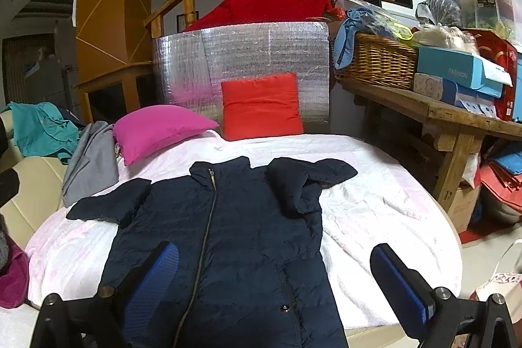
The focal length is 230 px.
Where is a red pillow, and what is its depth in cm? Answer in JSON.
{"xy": [259, 107], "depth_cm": 113.6}
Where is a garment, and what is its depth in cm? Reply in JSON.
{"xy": [246, 321], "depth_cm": 29.6}
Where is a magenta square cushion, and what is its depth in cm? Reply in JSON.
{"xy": [148, 129], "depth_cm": 76.3}
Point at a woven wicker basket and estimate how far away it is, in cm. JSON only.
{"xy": [384, 61], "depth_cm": 72.7}
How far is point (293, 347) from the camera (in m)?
0.251
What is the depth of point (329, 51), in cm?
106.8
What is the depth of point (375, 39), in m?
0.685
